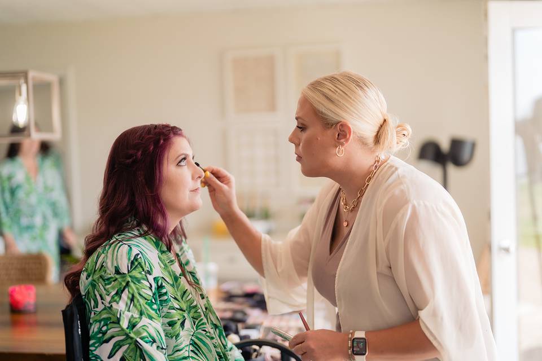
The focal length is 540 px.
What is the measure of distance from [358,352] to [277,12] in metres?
3.53

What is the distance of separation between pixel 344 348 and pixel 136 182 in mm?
709

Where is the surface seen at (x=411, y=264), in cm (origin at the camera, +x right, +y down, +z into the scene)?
(34, 20, 129)

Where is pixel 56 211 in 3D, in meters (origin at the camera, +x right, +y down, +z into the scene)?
(-1.79, 0.26, 4.48)

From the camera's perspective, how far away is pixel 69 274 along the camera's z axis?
147 cm

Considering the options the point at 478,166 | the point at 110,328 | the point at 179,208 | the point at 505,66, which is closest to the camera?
the point at 110,328

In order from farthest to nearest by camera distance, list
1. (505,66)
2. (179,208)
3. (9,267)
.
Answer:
1. (9,267)
2. (505,66)
3. (179,208)

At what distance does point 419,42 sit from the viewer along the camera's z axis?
423 centimetres

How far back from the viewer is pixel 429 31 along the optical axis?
421cm

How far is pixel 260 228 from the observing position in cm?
426

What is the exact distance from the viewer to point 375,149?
1.53 m

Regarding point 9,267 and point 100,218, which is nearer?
point 100,218

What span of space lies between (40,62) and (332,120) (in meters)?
4.12

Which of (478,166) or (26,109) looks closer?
(26,109)

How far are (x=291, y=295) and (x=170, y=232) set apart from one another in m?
0.55

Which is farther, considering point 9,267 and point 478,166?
point 478,166

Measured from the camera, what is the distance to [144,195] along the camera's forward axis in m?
1.48

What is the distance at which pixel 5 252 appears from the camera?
4246 millimetres

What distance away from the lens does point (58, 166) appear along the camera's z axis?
468 centimetres

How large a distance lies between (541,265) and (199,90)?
9.86 feet

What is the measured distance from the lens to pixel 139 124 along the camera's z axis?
4.70 metres

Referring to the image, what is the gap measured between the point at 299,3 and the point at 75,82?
2092 mm

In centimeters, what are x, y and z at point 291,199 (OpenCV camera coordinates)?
(17, 16, 450)
